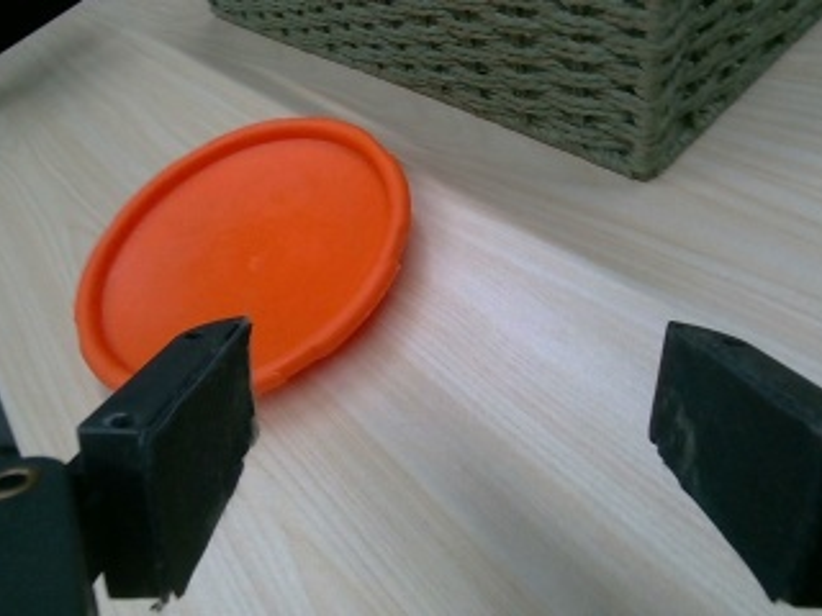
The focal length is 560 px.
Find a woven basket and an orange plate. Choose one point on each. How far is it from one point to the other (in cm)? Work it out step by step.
Woven basket: at (607, 75), depth ~ 19.0 cm
Orange plate: at (260, 234), depth ~ 25.3 cm
Gap across the image ~ 14.1 cm
Depth gap = 25.3 - 19.0 = 6.3 cm
Distance = sqrt(gap across the image**2 + depth gap**2) = sqrt(14.1**2 + 6.3**2) = 15.4 cm
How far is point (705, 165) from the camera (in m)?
0.21
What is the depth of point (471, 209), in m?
0.23
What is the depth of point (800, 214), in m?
0.18
